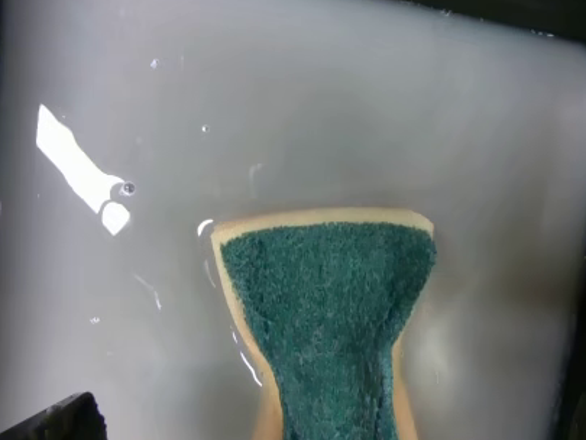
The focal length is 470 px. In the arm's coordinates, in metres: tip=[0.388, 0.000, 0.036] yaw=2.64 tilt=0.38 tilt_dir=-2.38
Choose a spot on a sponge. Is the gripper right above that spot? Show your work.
Sponge: at (324, 269)
Spot straight below the gripper: (326, 385)
Offset right in the image ≈ -0.001 m
Offset up in the image ≈ 0.028 m
Image right, in the arm's axes = (cos(yaw), sin(yaw)) = (cos(2.64), sin(2.64)) = (-0.877, 0.481)
Image up, in the arm's axes = (-sin(yaw), cos(yaw)) = (-0.481, -0.877)
Move = offset right * image right + offset up * image up = -0.001 * (-0.877, 0.481) + 0.028 * (-0.481, -0.877) = (-0.013, -0.025) m
Goal = tip + move = (0.388, 0.000) + (-0.013, -0.025) = (0.375, -0.025) m
Length of the move = sqrt((-0.013)^2 + (-0.025)^2) = 0.028 m
Lined up (within 0.02 m)? 0.028 >= 0.02, so no
